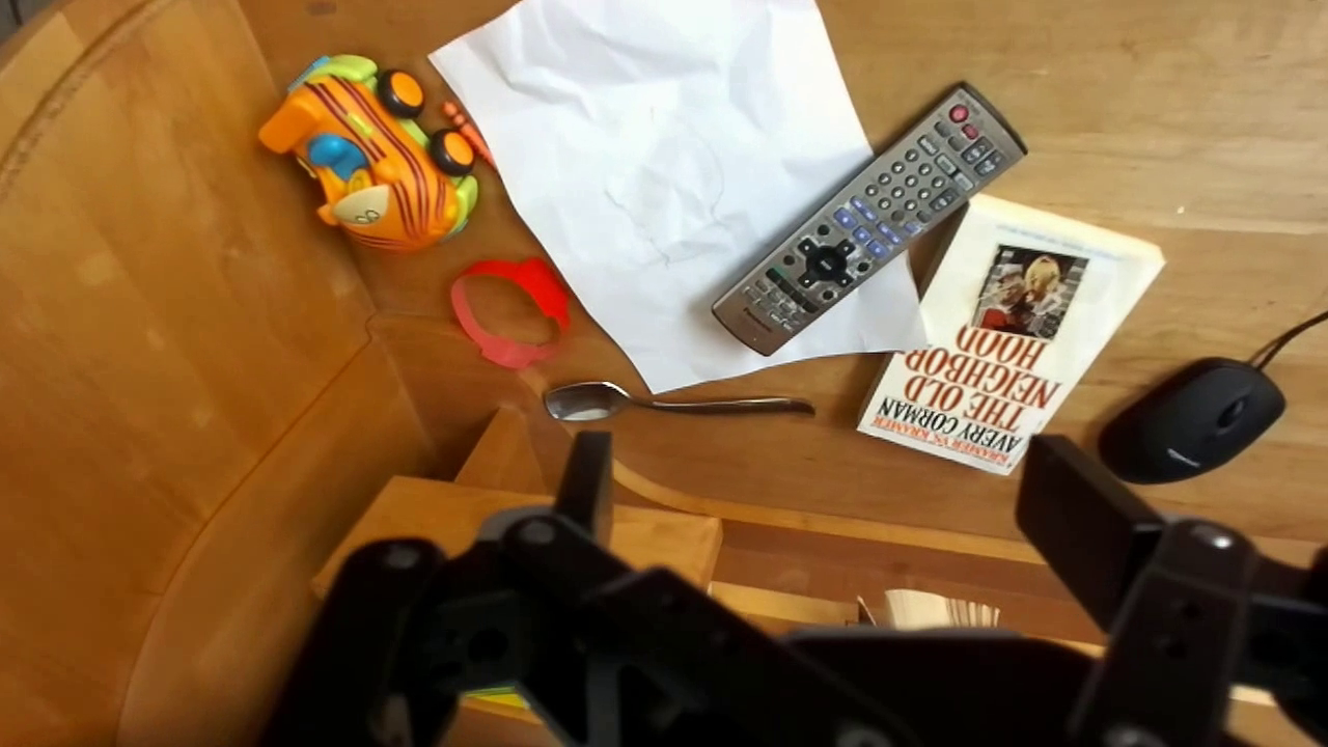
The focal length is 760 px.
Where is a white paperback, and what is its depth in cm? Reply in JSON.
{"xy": [1040, 278], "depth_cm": 41.6}
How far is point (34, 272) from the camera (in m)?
0.368
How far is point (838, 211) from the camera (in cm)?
41.8
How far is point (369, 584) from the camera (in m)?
0.102
